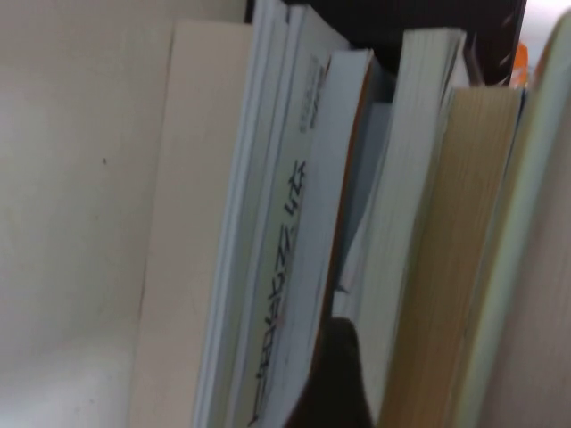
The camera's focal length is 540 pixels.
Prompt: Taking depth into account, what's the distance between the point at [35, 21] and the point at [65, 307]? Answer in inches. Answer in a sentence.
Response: A string stretched from the point at [35, 21] to the point at [65, 307] would measure 3.4in.

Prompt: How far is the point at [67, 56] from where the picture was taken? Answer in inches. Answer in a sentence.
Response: The depth of the point at [67, 56] is 6.4in.

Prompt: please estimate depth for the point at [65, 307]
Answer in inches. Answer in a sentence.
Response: The point at [65, 307] sits 6.9in from the camera.

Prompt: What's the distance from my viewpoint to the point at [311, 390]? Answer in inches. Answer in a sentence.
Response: In camera coordinates, the point at [311, 390] has a depth of 3.2in.

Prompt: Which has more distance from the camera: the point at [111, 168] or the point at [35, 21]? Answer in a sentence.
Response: Comparing the point at [111, 168] and the point at [35, 21], the more distant object is the point at [111, 168].

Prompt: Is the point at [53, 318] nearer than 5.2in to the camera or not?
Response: nope

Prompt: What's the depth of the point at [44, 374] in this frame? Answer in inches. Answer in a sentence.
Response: The distance between the lens and the point at [44, 374] is 6.8in.

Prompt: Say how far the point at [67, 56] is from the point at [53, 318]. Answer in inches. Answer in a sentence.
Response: The 3D distance between the point at [67, 56] and the point at [53, 318] comes to 3.2in.

